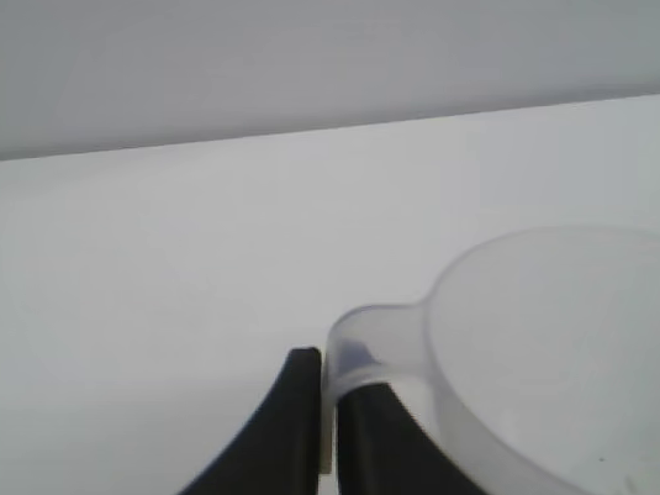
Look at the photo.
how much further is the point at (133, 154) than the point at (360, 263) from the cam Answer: 8.5 centimetres
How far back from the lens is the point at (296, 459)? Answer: 8.2 centimetres
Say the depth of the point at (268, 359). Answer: 24.7 centimetres
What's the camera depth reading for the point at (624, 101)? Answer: 39.3 centimetres
